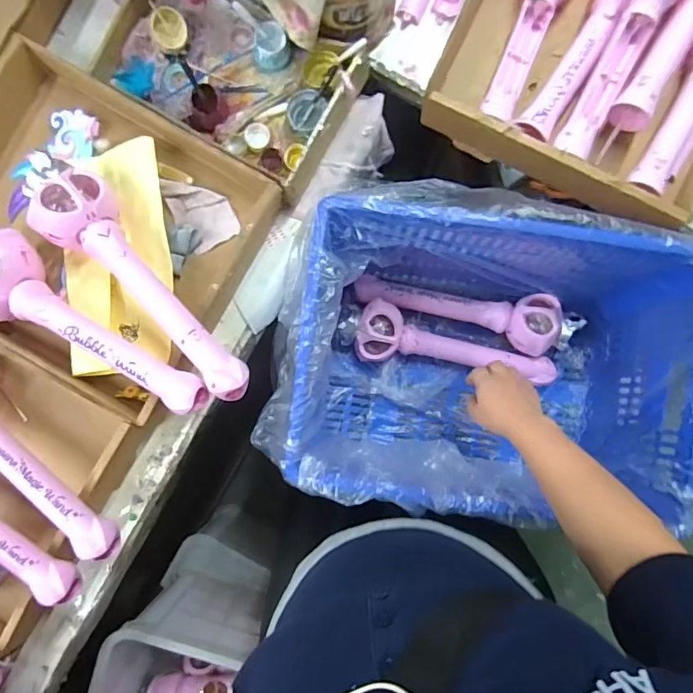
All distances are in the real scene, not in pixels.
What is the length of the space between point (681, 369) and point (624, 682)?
540mm

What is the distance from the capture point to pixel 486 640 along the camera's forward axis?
9.45 inches

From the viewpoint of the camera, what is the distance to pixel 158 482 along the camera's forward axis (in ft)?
2.00

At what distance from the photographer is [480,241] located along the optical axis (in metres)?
0.65

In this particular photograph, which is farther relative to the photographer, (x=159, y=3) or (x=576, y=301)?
(x=576, y=301)

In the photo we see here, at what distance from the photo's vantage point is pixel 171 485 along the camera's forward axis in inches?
24.44

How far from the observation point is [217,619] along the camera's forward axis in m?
0.78

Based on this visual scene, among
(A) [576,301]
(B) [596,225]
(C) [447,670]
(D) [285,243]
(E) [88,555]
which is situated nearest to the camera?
(C) [447,670]

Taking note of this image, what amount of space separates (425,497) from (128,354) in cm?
38.7

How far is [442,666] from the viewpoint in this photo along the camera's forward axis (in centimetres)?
23.0

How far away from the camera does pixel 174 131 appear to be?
0.64 m

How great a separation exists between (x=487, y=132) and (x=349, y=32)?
0.21 meters

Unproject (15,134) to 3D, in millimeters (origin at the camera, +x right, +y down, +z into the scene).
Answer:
(-442, -274, 668)

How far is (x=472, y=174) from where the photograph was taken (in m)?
0.91

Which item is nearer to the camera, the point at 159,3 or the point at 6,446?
the point at 6,446

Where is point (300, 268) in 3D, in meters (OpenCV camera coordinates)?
(-0.058, -0.090, 0.611)

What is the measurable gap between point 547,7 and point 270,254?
439 millimetres

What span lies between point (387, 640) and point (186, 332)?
40.3 cm

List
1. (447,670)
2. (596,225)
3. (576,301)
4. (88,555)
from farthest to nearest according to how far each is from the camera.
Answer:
(576,301) > (596,225) > (88,555) > (447,670)

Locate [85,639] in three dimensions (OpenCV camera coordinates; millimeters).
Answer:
(-367, 413, 601)

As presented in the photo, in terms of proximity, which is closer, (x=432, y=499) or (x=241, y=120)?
(x=432, y=499)

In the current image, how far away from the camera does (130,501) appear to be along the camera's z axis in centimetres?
60.7

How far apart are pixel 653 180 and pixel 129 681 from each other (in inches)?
44.82
